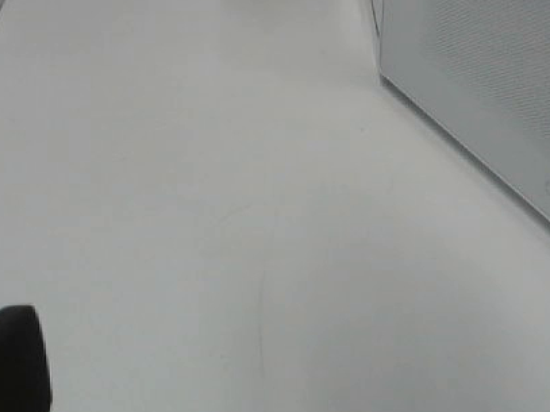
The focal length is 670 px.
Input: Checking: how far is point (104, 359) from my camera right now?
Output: 40.5cm
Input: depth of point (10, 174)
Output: 50.6cm
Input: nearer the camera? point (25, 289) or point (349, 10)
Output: point (25, 289)
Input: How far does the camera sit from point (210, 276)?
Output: 43.6cm
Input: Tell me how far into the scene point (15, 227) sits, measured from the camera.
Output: 47.4cm
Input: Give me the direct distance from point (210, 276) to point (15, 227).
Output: 14.6cm
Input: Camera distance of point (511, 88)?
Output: 40.0cm
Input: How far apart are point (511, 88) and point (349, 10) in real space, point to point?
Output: 24.8cm
